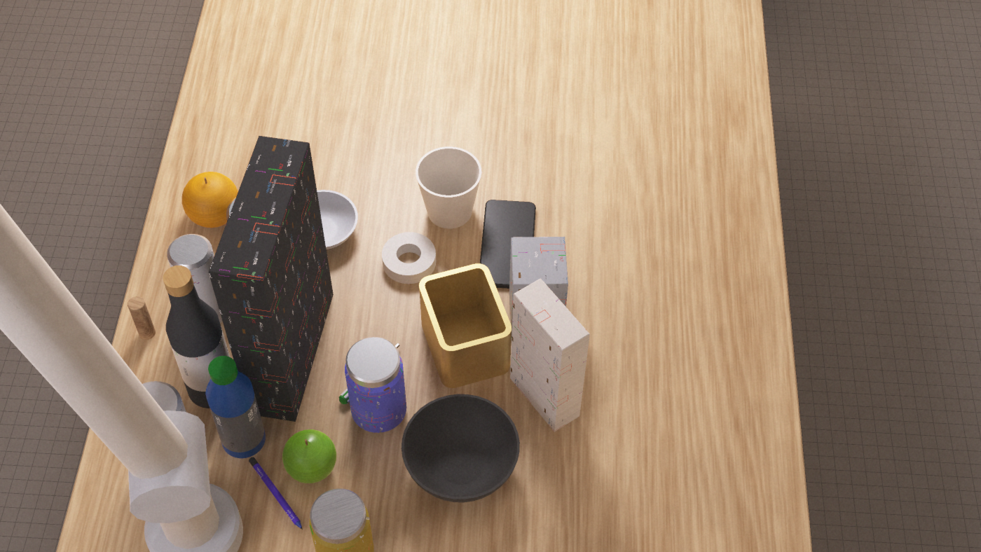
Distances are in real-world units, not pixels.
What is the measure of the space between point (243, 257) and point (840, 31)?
1.92m

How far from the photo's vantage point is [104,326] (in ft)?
7.92

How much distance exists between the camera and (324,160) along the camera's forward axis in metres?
1.81

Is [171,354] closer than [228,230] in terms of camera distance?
No

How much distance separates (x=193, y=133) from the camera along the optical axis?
1.83m

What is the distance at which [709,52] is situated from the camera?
1.93m

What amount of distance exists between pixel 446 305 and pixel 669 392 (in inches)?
11.67

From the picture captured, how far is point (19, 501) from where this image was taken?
220.6 centimetres

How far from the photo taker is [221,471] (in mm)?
1528

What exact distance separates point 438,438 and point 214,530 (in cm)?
27.9

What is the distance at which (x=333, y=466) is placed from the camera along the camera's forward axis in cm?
150.2

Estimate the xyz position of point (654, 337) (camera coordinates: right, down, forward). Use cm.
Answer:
(20.5, 7.7, 164.1)

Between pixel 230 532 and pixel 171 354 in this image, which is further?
pixel 171 354

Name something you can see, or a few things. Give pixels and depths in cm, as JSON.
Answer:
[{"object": "bowl", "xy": [460, 447], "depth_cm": 154.4}, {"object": "jar", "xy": [340, 522], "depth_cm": 137.8}]

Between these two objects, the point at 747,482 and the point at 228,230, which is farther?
the point at 747,482

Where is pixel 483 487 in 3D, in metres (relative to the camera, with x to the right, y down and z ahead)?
(-0.008, 0.244, 1.507)

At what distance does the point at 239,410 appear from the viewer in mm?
1455

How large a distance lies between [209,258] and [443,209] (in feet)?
1.03
